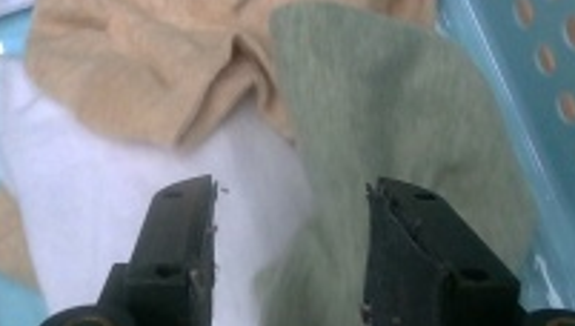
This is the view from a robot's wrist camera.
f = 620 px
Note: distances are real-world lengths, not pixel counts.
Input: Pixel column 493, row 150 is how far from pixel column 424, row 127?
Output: Roughly 1.7 centimetres
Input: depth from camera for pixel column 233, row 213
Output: Roughly 16.6 centimetres
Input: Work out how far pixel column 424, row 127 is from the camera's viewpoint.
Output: Roughly 15.4 centimetres
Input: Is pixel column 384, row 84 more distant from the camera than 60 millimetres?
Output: Yes
